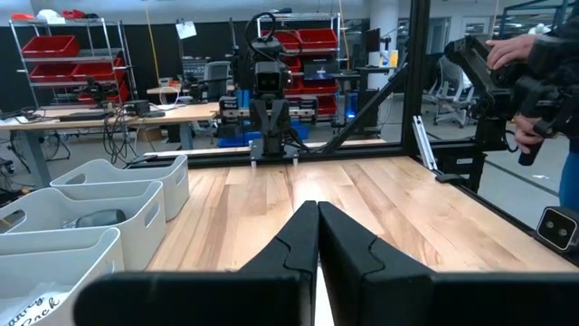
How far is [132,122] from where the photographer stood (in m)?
1.839

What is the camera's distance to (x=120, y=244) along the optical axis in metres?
0.312

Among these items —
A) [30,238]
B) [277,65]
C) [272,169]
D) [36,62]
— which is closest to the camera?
[30,238]

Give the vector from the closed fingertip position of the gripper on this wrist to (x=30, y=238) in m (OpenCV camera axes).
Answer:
(-0.303, 0.062, 0.215)

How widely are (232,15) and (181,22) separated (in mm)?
718

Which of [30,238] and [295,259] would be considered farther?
[30,238]

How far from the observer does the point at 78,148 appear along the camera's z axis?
3.716 metres

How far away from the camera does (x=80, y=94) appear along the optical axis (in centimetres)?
240.5

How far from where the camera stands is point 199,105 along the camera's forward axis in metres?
2.338

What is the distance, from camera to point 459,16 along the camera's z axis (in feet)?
13.573

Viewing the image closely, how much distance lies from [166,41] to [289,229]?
15.479 feet

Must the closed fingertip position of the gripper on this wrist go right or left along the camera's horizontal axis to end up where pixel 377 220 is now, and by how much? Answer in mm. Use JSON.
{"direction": "right", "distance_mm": 130}

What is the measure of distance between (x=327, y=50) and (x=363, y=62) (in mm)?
559

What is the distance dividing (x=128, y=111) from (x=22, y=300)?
1.896 meters

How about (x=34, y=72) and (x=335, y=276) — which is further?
(x=34, y=72)

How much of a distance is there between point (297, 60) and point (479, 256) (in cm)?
360.0

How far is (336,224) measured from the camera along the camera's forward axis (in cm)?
8.4

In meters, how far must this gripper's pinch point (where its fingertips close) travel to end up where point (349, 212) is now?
0.414

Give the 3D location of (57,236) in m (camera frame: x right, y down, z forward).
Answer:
(-0.264, 0.079, 0.326)

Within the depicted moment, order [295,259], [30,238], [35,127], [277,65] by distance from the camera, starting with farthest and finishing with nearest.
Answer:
1. [35,127]
2. [277,65]
3. [30,238]
4. [295,259]

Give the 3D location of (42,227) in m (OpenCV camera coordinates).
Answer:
(-0.371, 0.091, 0.430)

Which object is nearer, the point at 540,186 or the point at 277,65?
the point at 277,65

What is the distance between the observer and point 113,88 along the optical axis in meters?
2.539

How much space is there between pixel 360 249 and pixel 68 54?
513.3 centimetres

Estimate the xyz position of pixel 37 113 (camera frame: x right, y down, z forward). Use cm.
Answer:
(-192.6, -39.9, 219.1)

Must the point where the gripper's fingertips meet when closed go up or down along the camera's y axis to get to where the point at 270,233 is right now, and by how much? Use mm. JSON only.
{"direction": "down", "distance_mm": 85}

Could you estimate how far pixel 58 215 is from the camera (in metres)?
0.449
